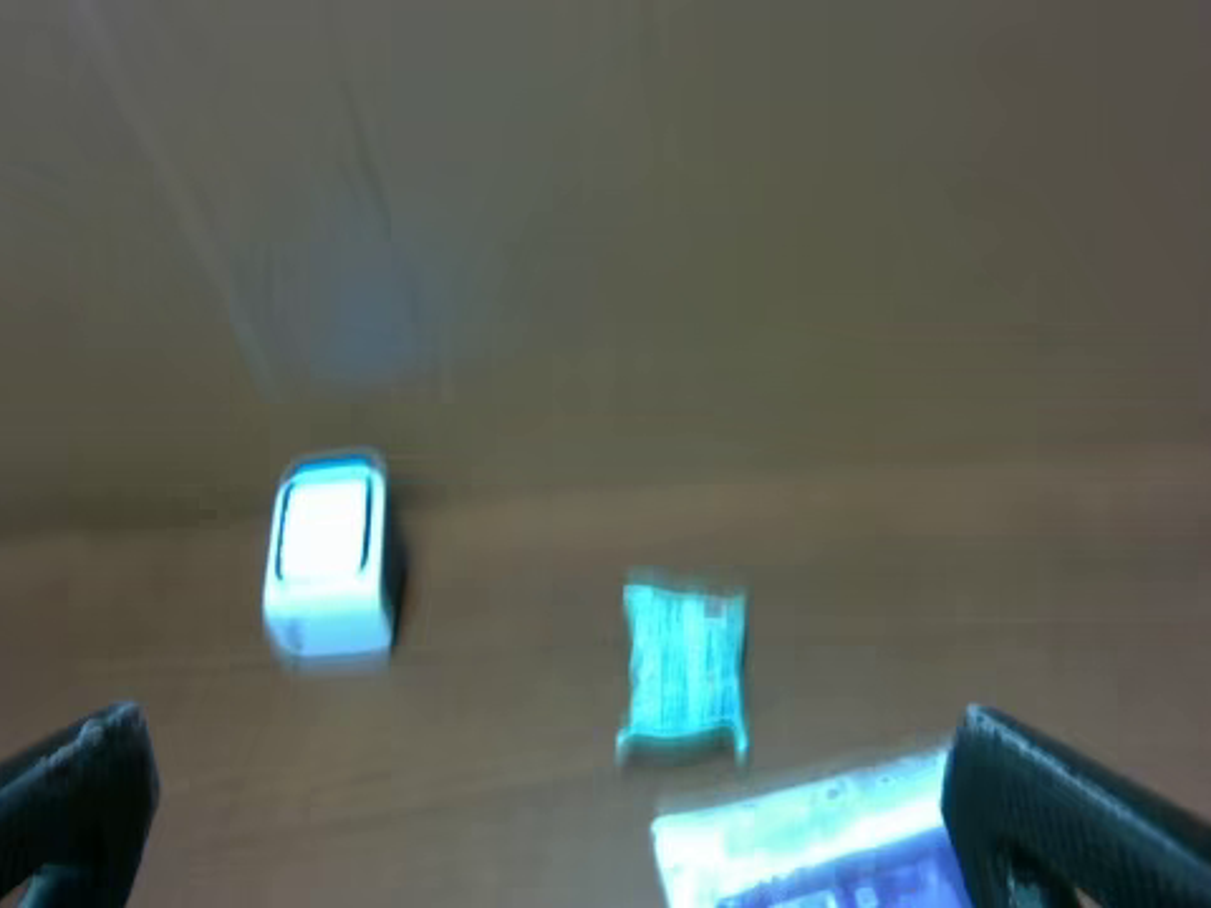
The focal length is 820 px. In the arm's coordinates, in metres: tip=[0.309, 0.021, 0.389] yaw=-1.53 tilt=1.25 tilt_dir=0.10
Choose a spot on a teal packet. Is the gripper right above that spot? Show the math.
Teal packet: at (684, 717)
Where the gripper would land: below the picture
Gap right in the picture ≈ 0.016 m
Gap up in the picture ≈ 0.210 m
Picture right, in the arm's axes = (cos(yaw), sin(yaw)) = (cos(-1.53), sin(-1.53)) = (0.041, -0.999)
Picture up, in the arm's axes = (-sin(yaw), cos(yaw)) = (0.999, 0.041)
Move = gap right × picture right + gap up × picture up = 0.016 × (0.041, -0.999) + 0.210 × (0.999, 0.041) = (0.210, -0.007) m
New position = tip + move = (0.309, 0.021) + (0.210, -0.007) = (0.519, 0.014) m
Length of the move = √(0.210² + (-0.007)²) = 0.210 m
Lined up (within 0.02 m)? 0.210 ≥ 0.02, so no
